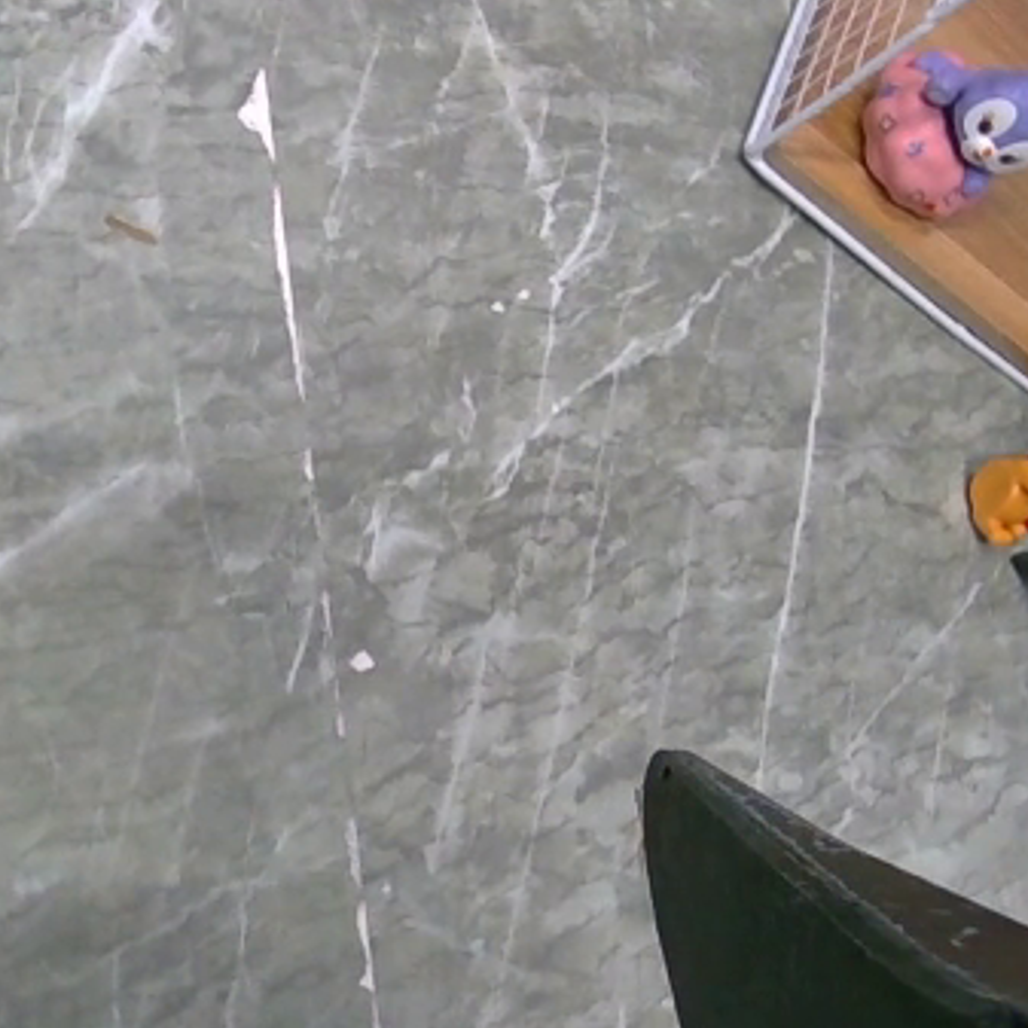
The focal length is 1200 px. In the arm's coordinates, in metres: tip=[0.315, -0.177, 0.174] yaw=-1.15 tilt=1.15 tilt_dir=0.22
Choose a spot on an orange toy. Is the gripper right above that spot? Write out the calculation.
Orange toy: at (1020, 495)
Where the gripper would land: (60, 832)
Gap right in the image ≈ 0.320 m
Gap up in the image ≈ 0.126 m
Image right, in the arm's axes = (cos(yaw), sin(yaw)) = (cos(-1.15), sin(-1.15)) = (0.408, -0.913)
Image up, in the arm's axes = (-sin(yaw), cos(yaw)) = (0.913, 0.408)
Move = gap right × image right + gap up × image up = 0.320 × (0.408, -0.913) + 0.126 × (0.913, 0.408) = (0.246, -0.241) m
Target = tip + move = (0.315, -0.177) + (0.246, -0.241) = (0.561, -0.418) m
Length of the move = √(0.246² + (-0.241)²) = 0.344 m
Lined up (within 0.02 m)? 0.344 ≥ 0.02, so no
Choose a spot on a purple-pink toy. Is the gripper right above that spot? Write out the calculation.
Purple-pink toy: at (947, 123)
Where the gripper would land: (60, 832)
Gap right in the image ≈ 0.267 m
Gap up in the image ≈ 0.241 m
Image right, in the arm's axes = (cos(yaw), sin(yaw)) = (cos(-1.15), sin(-1.15)) = (0.408, -0.913)
Image up, in the arm's axes = (-sin(yaw), cos(yaw)) = (0.913, 0.408)
Move = gap right × image right + gap up × image up = 0.267 × (0.408, -0.913) + 0.241 × (0.913, 0.408) = (0.329, -0.145) m
Target = tip + move = (0.315, -0.177) + (0.329, -0.145) = (0.644, -0.322) m
Length of the move = √(0.329² + (-0.145)²) = 0.360 m
Lined up (within 0.02 m)? 0.360 ≥ 0.02, so no
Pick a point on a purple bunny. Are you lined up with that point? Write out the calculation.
Purple bunny: at (1008, 117)
Where the gripper would land: (60, 832)
Gap right in the image ≈ 0.272 m
Gap up in the image ≈ 0.232 m
Image right, in the arm's axes = (cos(yaw), sin(yaw)) = (cos(-1.15), sin(-1.15)) = (0.408, -0.913)
Image up, in the arm's axes = (-sin(yaw), cos(yaw)) = (0.913, 0.408)
Move = gap right × image right + gap up × image up = 0.272 × (0.408, -0.913) + 0.232 × (0.913, 0.408) = (0.323, -0.154) m
Target = tip + move = (0.315, -0.177) + (0.323, -0.154) = (0.638, -0.331) m
Length of the move = √(0.323² + (-0.154)²) = 0.358 m
Lined up (within 0.02 m)? 0.358 ≥ 0.02, so no
